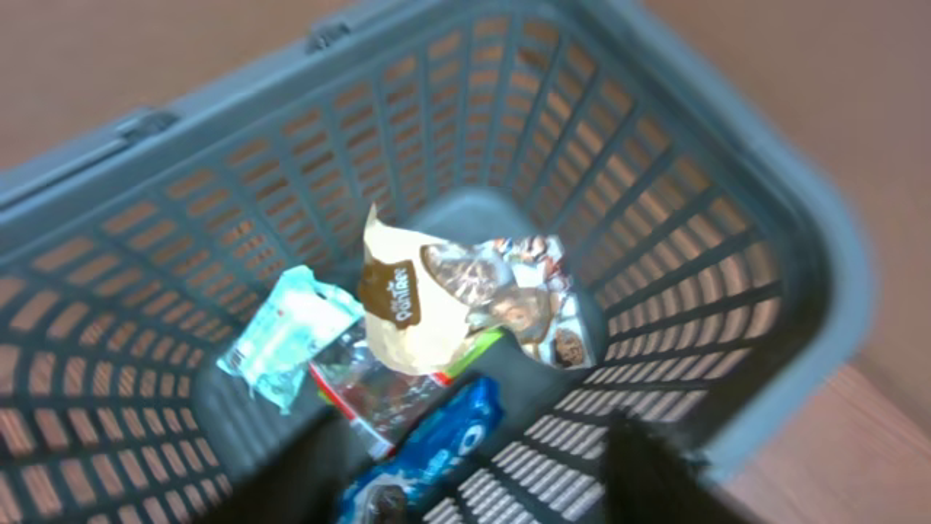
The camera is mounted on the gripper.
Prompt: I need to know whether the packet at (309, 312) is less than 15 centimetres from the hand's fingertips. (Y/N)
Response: N

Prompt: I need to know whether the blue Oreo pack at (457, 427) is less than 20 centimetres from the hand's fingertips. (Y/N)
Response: N

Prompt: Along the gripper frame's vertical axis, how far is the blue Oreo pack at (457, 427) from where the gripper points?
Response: down: 22.8 centimetres

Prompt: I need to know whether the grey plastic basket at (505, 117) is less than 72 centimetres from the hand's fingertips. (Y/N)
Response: Y

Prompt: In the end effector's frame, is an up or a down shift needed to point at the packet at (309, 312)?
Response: down

